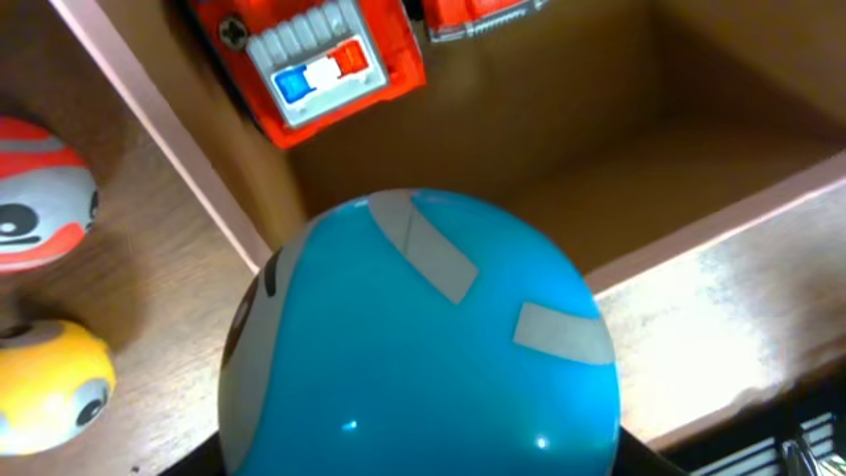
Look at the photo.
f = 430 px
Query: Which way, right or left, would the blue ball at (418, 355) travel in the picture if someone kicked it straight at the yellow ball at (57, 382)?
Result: left
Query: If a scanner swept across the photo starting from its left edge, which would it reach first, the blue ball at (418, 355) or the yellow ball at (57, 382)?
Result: the yellow ball
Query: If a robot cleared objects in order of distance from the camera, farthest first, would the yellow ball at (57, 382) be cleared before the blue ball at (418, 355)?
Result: yes
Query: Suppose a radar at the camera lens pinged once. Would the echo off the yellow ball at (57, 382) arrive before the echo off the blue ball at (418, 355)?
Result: no
